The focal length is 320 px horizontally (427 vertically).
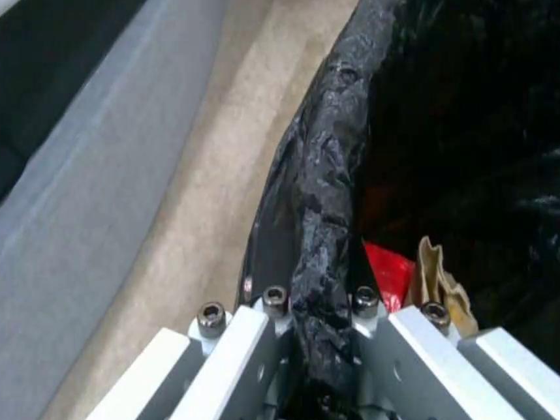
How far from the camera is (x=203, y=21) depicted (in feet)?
1.99

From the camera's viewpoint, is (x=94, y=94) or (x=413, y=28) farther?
(x=94, y=94)

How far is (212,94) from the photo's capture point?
25.13 inches

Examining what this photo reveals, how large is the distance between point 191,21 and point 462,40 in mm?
498

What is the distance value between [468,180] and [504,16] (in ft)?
0.27

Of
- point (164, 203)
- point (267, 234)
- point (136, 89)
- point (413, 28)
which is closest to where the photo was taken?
point (267, 234)

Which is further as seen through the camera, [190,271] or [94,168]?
[190,271]

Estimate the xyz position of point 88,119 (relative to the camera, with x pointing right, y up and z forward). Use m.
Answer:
(-0.231, 0.082, 0.378)

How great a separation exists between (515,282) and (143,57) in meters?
0.47

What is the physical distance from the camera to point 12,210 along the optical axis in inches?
12.74

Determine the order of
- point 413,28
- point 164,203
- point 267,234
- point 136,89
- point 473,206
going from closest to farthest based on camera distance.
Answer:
1. point 267,234
2. point 413,28
3. point 473,206
4. point 136,89
5. point 164,203

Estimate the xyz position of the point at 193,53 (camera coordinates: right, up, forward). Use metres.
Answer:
(-0.157, 0.213, 0.578)

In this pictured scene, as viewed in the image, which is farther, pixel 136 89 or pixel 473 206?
pixel 136 89

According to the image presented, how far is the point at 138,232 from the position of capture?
0.49 metres

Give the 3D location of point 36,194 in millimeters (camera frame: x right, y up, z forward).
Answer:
(-263, 13, 336)

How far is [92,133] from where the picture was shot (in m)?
0.38

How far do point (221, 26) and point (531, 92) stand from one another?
2.164ft

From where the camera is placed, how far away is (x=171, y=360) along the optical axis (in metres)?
0.08

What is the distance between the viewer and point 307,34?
0.69 meters

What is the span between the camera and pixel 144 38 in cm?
44.6

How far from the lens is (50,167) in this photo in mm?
349

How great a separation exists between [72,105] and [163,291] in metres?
0.22

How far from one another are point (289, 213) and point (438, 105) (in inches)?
5.06
